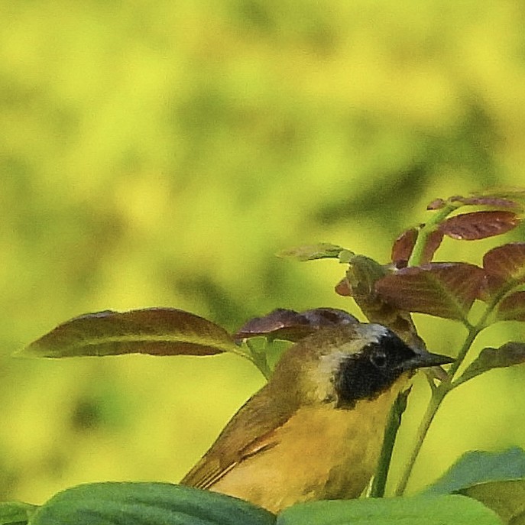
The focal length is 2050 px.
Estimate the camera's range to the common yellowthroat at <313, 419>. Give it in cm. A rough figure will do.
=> roughly 51 cm
